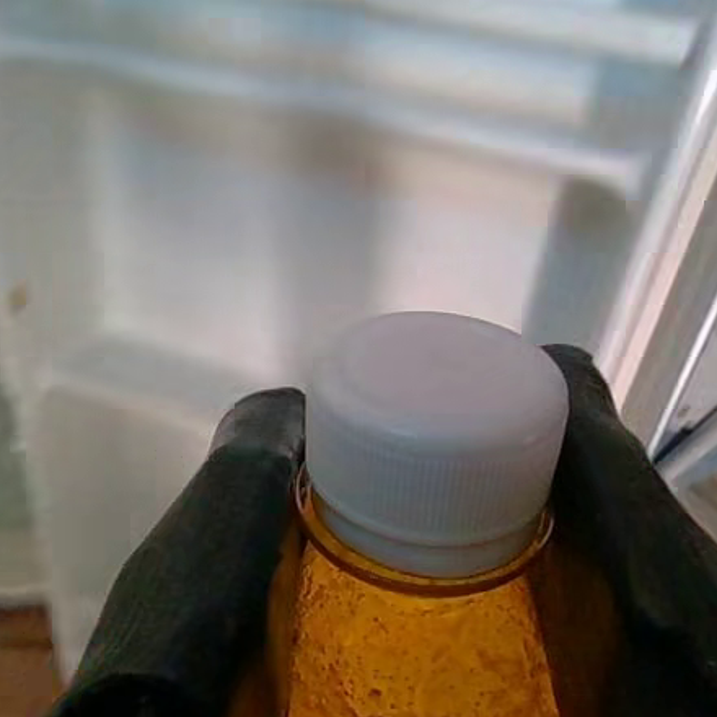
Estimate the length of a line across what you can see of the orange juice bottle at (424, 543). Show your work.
True span ≈ 2.6 cm
Edge pixels: (310, 543), (541, 543)
Apparent span = 541 - 310 = 231 px
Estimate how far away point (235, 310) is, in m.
0.406
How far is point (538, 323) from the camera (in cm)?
34.9
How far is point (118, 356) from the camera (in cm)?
42.1
